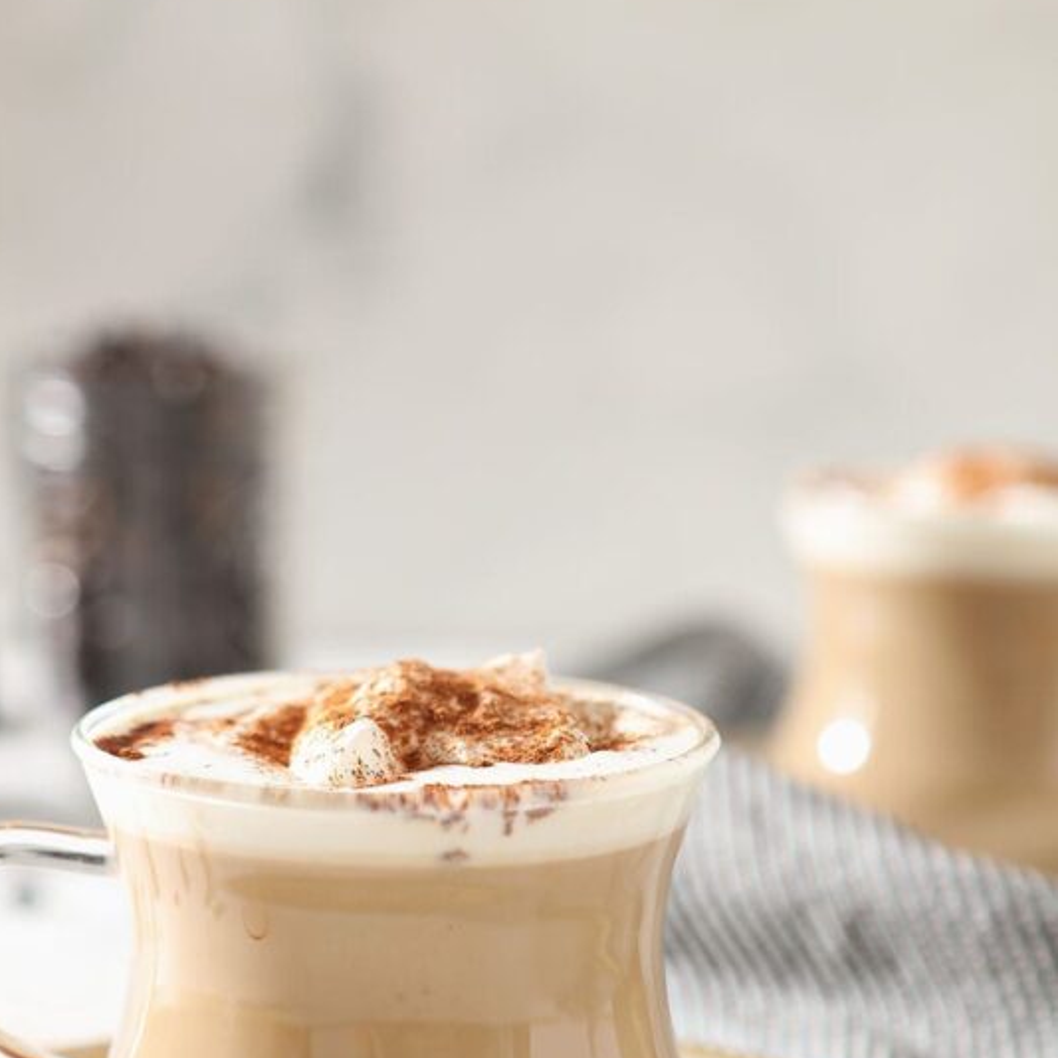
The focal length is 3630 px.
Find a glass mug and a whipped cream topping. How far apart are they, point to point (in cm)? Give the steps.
Glass mug: at (367, 1029), depth ≈ 49.3 cm
Whipped cream topping: at (397, 728), depth ≈ 50.6 cm
Gap in the image plane ≈ 4.1 cm
Depth gap = 50.6 − 49.3 = 1.3 cm
Total distance = √(gap in the image plane² + depth gap²) = √(4.1² + 1.3²) = 4.3 cm
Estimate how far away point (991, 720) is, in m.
0.69
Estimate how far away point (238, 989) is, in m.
0.50
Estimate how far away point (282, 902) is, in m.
0.49
